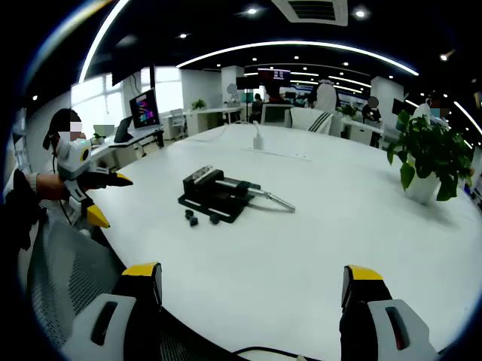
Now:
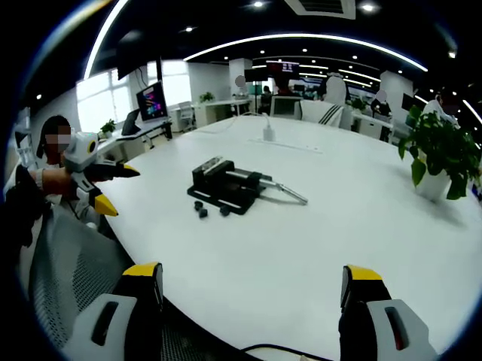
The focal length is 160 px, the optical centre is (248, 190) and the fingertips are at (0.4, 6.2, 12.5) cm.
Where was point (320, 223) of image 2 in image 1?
[309, 229]
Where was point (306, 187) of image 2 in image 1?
[295, 195]
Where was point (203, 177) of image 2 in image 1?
[194, 186]
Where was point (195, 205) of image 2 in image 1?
[186, 214]
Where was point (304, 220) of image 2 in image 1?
[294, 226]
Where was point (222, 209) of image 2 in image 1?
[212, 217]
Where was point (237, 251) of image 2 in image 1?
[228, 258]
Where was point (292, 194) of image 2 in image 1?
[280, 202]
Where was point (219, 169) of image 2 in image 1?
[209, 178]
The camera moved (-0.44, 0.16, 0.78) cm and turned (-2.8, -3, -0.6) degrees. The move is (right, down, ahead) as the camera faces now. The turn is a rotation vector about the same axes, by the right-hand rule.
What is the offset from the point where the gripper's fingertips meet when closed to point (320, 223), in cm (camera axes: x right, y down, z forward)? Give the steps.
In image 1: (309, 229)
Lens distortion: small
Without the rotation = (309, 229) rotated by (2.8, 3, 0.6) degrees = (318, 222)
Disparity in x = 318 − 320 = -2 px, too small to triangulate
Depth by eye ≈ 24.7 cm
Right of the camera ≈ 12.1 cm
Down from the camera ≈ 5.6 cm
From the fingertips = (right, down, depth) − fingertips = (12.1, 5.6, 24.7) − (0.4, 6.2, 12.5) = (11.7, -0.6, 12.2) cm
Between the fingers? no
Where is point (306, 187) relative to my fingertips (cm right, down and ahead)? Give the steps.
In image 1: (295, 195)
Lens distortion: small
Without the rotation = (295, 195) rotated by (2.8, 3, 0.6) degrees = (304, 188)
Disparity in x = 304 − 306 = -2 px, too small to triangulate
Depth by eye ≈ 33.5 cm
Right of the camera ≈ 12.8 cm
Down from the camera ≈ -0.6 cm
From the fingertips = (right, down, depth) − fingertips = (12.8, -0.6, 33.5) − (0.4, 6.2, 12.5) = (12.4, -6.8, 21.0) cm
Between the fingers? no
